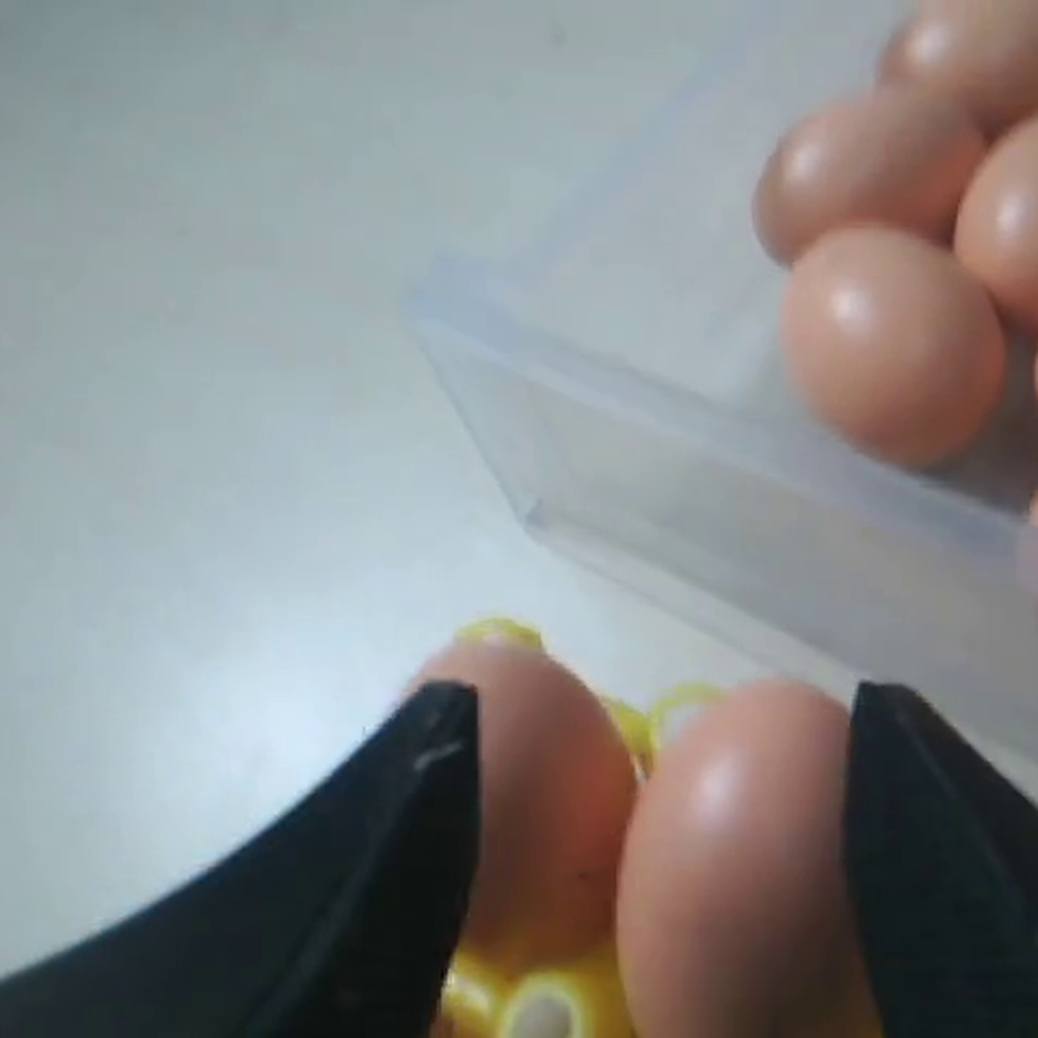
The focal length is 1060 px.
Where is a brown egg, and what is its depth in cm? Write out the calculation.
Location: (889, 334)
Edges: (803, 255), (979, 431)
Size in pixels = √((979 - 803)² + (431 - 255)²) = 249 px
Actual size ≈ 5.2 cm
Depth = focal length · actual size / size in pixels = 1060 · 5.2 / 249 = 22.1 cm
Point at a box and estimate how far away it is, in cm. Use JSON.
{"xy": [649, 474], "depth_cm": 21.5}
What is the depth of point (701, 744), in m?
0.149
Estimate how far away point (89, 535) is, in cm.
31.5
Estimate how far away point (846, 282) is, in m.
0.218
